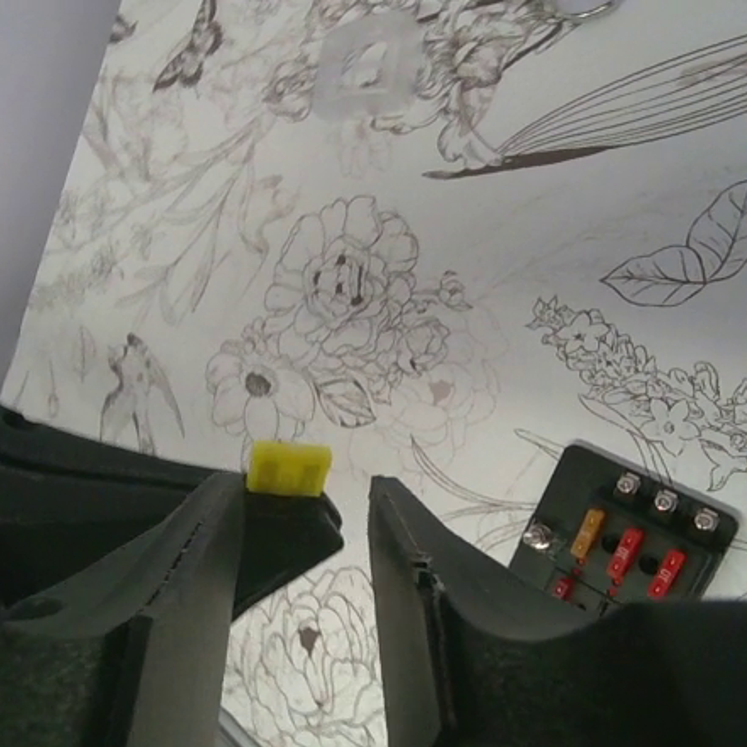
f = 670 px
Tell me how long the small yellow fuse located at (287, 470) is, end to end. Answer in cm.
1.9 centimetres

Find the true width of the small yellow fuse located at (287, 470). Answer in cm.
1.3 centimetres

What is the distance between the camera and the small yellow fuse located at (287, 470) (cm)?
16.0 centimetres

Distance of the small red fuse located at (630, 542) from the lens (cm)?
24.3 centimetres

